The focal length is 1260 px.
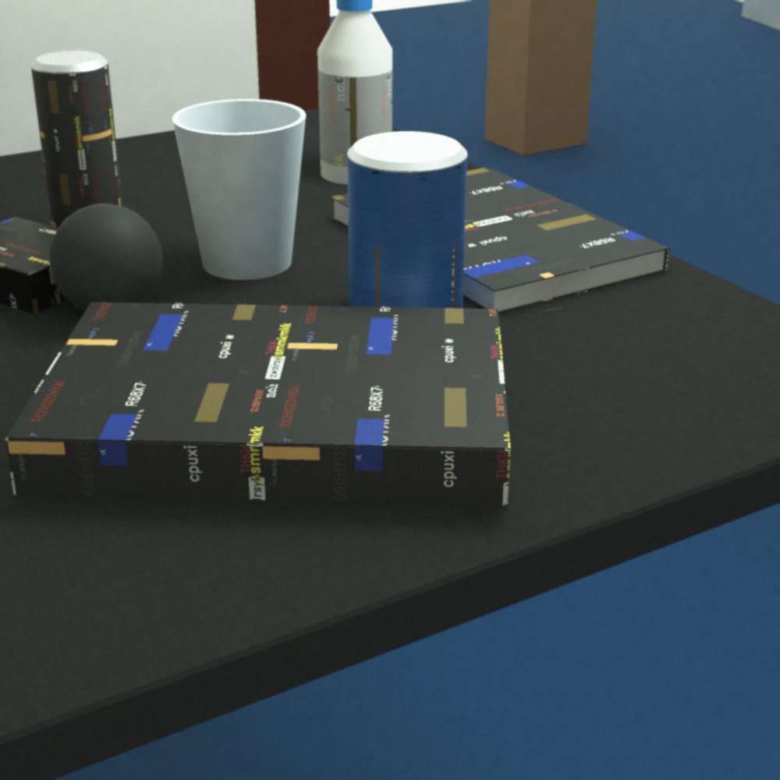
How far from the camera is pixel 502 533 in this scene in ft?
1.96

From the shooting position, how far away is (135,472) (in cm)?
61.9

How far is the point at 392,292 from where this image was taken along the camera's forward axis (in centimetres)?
78.6

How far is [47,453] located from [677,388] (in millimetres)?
354

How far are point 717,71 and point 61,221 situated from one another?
14.564 feet

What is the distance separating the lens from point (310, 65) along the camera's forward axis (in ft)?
8.20

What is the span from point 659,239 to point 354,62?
7.792ft

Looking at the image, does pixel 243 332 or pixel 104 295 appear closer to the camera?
pixel 243 332

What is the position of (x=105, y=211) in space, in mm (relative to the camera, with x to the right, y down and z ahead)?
(-178, -112, 792)

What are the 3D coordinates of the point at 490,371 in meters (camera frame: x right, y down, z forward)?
(0.054, -0.010, 0.679)

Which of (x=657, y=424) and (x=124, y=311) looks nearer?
(x=657, y=424)

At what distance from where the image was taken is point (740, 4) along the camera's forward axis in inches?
243.71

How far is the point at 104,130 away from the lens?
0.90 metres

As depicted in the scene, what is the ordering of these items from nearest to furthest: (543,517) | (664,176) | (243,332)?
(543,517)
(243,332)
(664,176)

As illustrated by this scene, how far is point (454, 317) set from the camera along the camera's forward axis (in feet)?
2.44

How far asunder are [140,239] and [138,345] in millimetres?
111

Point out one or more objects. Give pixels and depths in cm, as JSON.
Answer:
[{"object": "can", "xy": [406, 221], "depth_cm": 76.4}, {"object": "cup", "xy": [242, 182], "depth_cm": 83.6}]

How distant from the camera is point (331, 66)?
1026 millimetres
